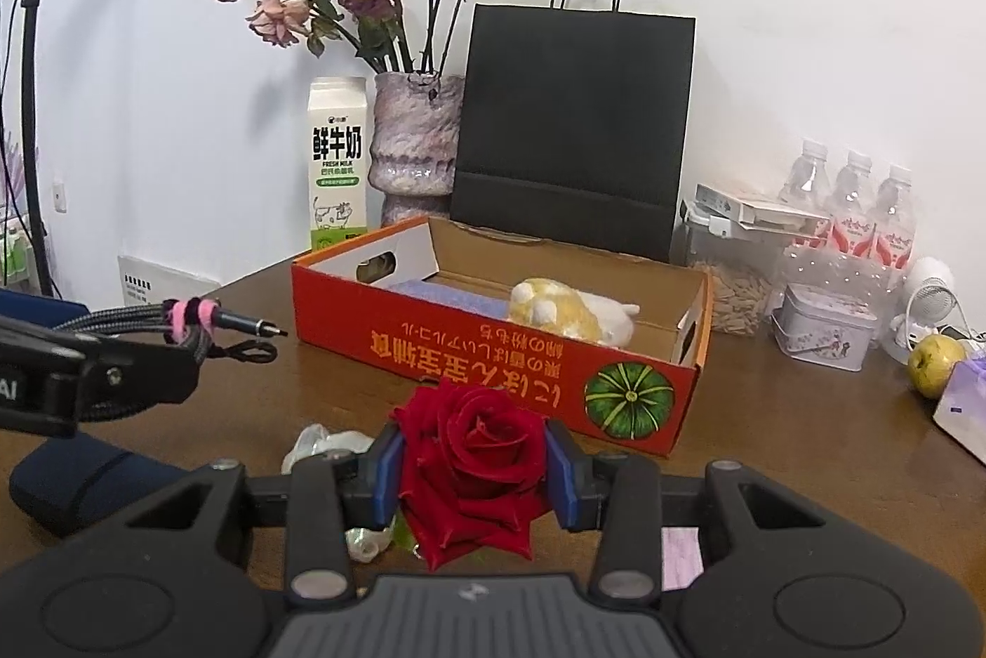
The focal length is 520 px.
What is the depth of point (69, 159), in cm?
109.9
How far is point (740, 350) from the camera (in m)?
0.49
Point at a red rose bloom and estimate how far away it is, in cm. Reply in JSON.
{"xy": [469, 468], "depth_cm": 12.1}
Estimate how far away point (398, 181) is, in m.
0.60
